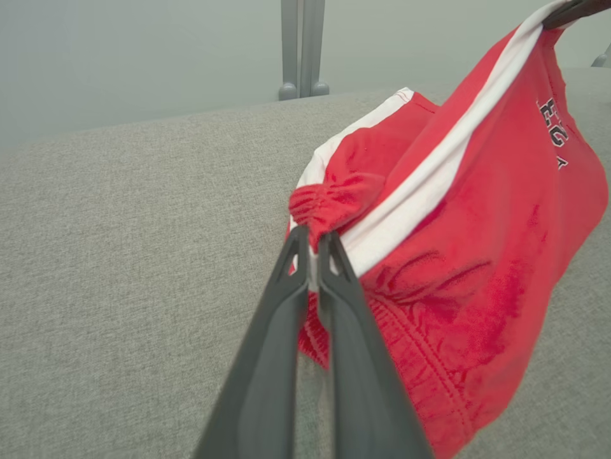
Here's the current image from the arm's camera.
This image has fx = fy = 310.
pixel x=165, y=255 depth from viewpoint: 20.2 cm
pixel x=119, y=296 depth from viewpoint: 18.4 cm
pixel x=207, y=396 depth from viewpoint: 15.4 cm
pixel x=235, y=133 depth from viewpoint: 30.1 cm
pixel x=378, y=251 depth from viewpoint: 11.7 cm
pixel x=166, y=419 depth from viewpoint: 14.7 cm
